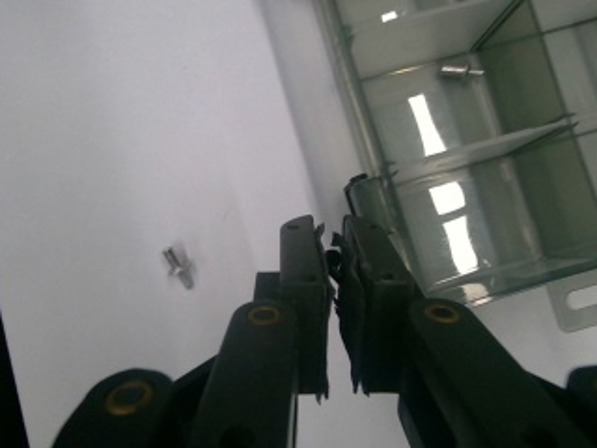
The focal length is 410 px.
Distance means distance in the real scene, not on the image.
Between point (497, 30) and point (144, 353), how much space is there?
193 millimetres

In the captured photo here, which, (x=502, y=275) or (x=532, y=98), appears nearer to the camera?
(x=532, y=98)

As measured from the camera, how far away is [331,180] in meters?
0.175

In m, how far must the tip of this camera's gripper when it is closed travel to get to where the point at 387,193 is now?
0.033

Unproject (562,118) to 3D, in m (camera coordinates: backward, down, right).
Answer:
(-0.137, -0.035, 0.089)

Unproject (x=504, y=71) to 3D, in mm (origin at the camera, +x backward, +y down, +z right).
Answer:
(-163, -61, 83)

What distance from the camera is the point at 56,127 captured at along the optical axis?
17.5 cm

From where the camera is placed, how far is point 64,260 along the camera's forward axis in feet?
0.561

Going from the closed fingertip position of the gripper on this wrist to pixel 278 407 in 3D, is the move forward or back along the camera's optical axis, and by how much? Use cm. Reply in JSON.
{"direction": "back", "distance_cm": 6.4}

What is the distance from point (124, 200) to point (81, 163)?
2.5 centimetres

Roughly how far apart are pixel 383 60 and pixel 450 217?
7.1 centimetres

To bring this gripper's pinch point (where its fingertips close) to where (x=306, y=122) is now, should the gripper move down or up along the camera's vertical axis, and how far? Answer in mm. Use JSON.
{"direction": "up", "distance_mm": 51}

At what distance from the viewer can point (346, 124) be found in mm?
177

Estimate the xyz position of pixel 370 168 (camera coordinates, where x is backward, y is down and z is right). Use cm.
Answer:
(-17.3, -2.3, 3.0)

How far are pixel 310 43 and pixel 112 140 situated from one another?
0.318 feet

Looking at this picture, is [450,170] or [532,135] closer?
[532,135]

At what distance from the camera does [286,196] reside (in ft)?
0.573

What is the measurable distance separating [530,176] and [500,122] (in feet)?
0.089

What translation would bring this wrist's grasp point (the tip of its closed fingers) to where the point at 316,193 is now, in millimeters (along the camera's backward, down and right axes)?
(-62, -20, 0)

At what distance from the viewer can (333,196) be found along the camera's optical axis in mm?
175

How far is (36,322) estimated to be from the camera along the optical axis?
16.9 cm

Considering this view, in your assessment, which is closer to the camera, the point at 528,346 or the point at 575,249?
the point at 575,249

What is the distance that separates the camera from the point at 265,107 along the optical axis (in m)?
0.177

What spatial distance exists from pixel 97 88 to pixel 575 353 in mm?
235

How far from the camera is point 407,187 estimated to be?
6.84 inches
